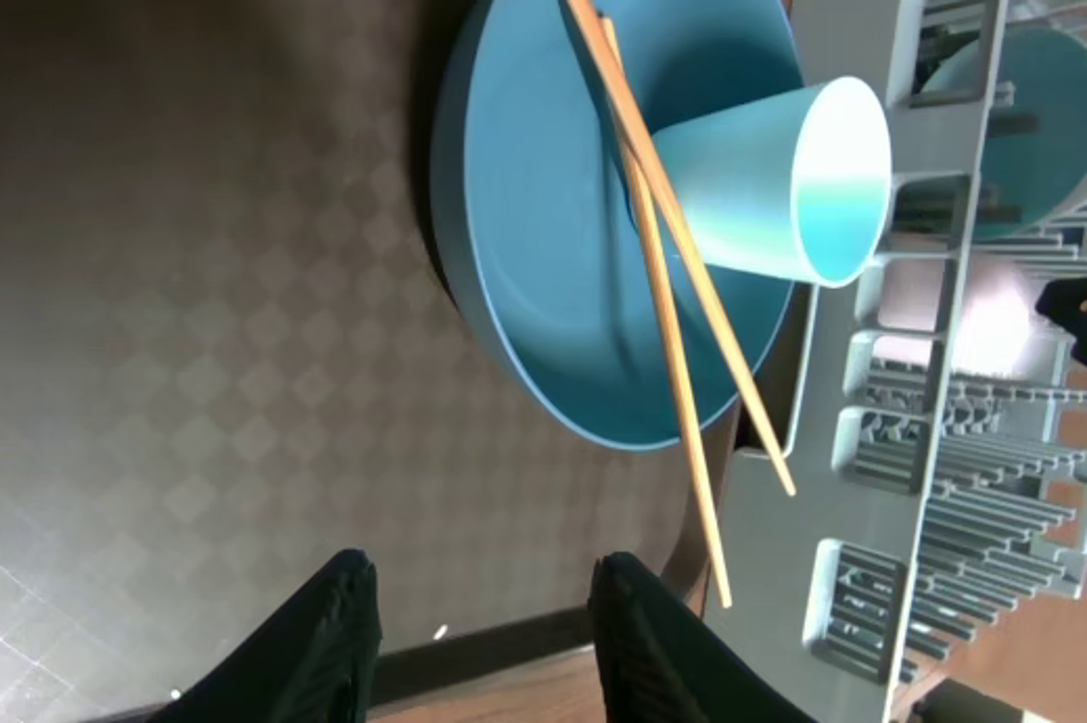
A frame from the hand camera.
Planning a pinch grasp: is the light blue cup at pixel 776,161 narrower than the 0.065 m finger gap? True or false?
false
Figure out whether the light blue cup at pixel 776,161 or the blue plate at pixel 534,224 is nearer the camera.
the light blue cup
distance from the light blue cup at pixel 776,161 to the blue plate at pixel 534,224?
approximately 9.0 cm
